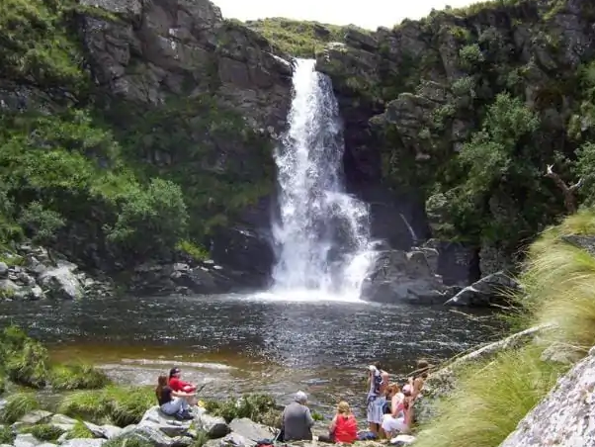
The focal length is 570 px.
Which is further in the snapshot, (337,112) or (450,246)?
(337,112)

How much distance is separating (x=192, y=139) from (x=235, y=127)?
505cm

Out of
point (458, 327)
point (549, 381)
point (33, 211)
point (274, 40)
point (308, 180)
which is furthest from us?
point (274, 40)

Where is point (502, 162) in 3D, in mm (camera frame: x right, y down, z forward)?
(15788, -4678, 44004)

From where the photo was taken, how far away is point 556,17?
1935 inches

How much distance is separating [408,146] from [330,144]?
7.61 m

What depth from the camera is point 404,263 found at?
43980 mm

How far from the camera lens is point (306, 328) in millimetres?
29103

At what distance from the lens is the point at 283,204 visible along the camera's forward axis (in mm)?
54430

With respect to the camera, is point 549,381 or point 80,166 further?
point 80,166

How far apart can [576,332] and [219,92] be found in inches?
2220

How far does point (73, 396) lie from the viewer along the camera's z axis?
14616 mm

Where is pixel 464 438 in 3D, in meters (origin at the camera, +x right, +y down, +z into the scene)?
(1.29, 1.67, 4.43)

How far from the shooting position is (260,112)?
5719 centimetres

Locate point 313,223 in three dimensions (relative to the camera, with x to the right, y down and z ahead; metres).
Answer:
(1.50, 0.05, 52.70)

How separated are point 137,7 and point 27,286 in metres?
32.9

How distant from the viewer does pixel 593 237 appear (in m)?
9.74

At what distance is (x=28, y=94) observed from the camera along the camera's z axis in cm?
5543

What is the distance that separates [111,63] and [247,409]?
51668 mm

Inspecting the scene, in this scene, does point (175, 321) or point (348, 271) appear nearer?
point (175, 321)

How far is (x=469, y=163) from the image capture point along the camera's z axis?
49.4 m

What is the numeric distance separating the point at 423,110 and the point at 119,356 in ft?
130

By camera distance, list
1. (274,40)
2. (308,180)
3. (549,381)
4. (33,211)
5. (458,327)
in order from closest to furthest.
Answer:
(549,381)
(458,327)
(33,211)
(308,180)
(274,40)
